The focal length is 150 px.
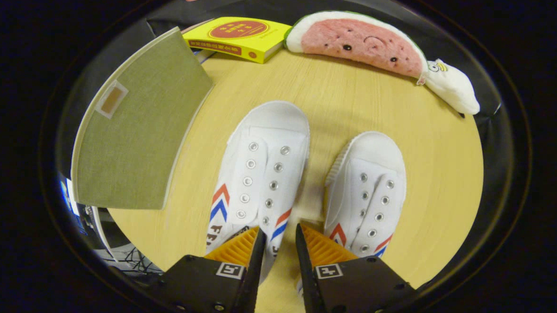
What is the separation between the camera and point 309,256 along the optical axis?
8.4 centimetres

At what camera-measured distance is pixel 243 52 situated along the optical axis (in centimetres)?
21.2

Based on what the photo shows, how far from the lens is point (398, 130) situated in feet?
0.575

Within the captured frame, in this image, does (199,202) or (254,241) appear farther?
(199,202)

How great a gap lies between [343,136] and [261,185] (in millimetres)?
123

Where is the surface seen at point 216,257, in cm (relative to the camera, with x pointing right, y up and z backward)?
(-4.4, -7.9, -7.5)

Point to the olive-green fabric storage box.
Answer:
(136, 134)

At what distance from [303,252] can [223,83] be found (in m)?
0.302

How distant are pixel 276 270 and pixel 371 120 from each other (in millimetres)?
276

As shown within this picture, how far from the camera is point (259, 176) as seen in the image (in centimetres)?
14.5

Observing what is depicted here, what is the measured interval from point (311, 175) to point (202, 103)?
0.221 meters

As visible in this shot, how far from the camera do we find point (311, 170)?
0.177m

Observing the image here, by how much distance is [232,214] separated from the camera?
0.136m

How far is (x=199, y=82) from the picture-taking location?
19.5cm

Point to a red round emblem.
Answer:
[236, 30]

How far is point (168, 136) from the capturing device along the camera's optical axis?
17.7 centimetres

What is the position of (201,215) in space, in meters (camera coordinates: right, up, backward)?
(-0.107, -0.092, -0.176)

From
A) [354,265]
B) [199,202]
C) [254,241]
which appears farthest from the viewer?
[199,202]

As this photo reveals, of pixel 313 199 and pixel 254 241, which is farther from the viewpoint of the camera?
pixel 313 199
